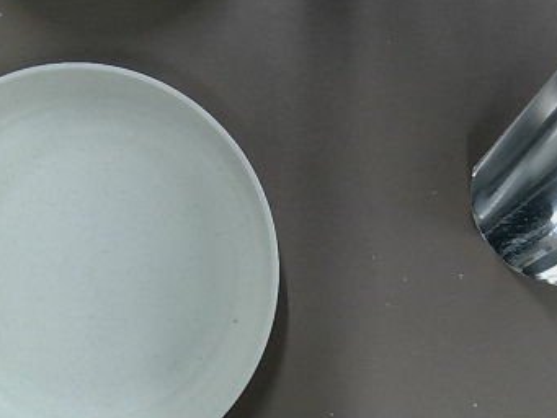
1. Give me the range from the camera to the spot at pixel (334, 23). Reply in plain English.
0.385 meters, roughly.
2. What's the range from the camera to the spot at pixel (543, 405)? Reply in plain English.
Around 0.350 meters.
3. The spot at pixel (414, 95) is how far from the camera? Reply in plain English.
0.375 meters, roughly.
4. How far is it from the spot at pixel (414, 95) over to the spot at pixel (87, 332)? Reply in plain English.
They're about 0.203 meters apart.
